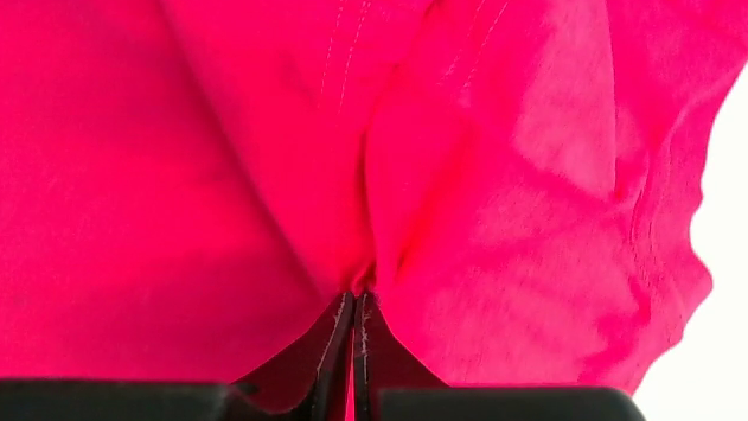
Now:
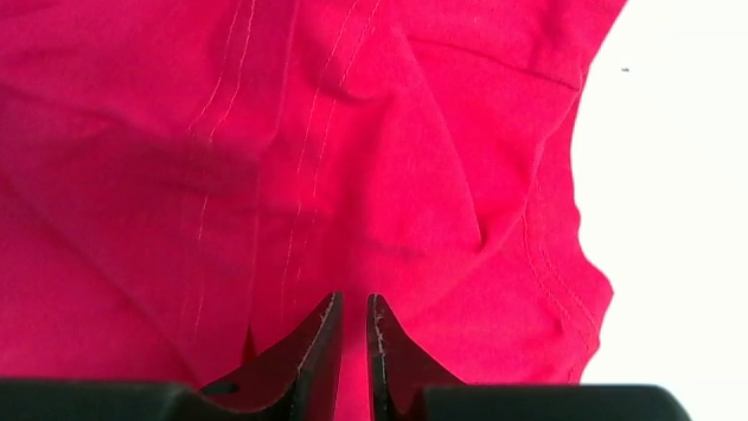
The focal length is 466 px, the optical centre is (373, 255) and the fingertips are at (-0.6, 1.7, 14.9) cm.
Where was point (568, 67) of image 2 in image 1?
[747, 25]
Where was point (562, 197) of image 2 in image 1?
[688, 173]
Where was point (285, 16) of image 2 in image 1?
out of view
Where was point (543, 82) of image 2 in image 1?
[714, 37]
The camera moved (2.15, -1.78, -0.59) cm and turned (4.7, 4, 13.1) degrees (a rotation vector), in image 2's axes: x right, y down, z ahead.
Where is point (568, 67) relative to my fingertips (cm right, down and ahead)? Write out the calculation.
In image 1: (747, 25)
Lens distortion: small
With the camera's turn undone = (747, 25) rotated by (-4.7, -4, -13.1) degrees = (632, 12)
Disparity in x = 632 - 568 = 64 px
Pixels from centre = 632 - 373 = 259 px
Depth = (focal length * move right - pixels from centre * move ahead) / disparity = (466 * 2.15 - 259 * (-0.59)) / 64 = (1001.9 - (-152.81)) / 64 = 1154.71 / 64 = 18.0 cm
Right of the camera = (x - centre x) * depth / focal length = (568 - 373) * 18.0 / 466 = 7.5 cm
Down from the camera = (y - centre y) * depth / focal length = (67 - 255) * 18.0 / 466 = -7.3 cm
From the fingertips = (right, down, depth) - fingertips = (7.5, -7.3, 18.0) - (-0.6, 1.7, 14.9) = (8.1, -9.0, 3.1) cm
Between the fingers? no
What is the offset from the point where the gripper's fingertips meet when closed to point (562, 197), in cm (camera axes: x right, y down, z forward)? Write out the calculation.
In image 1: (688, 173)
Lens distortion: small
With the camera's turn undone = (688, 173) rotated by (-4.7, -4, -13.1) degrees = (618, 153)
Disparity in x = 618 - 562 = 56 px
Pixels from centre = 618 - 373 = 245 px
Depth = (focal length * move right - pixels from centre * move ahead) / disparity = (466 * 2.15 - 245 * (-0.59)) / 56 = (1001.9 - (-144.55)) / 56 = 1146.45 / 56 = 20.5 cm
Right of the camera = (x - centre x) * depth / focal length = (562 - 373) * 20.5 / 466 = 8.3 cm
Down from the camera = (y - centre y) * depth / focal length = (197 - 255) * 20.5 / 466 = -2.6 cm
From the fingertips = (right, down, depth) - fingertips = (8.3, -2.6, 20.5) - (-0.6, 1.7, 14.9) = (8.9, -4.3, 5.6) cm
Between the fingers? no
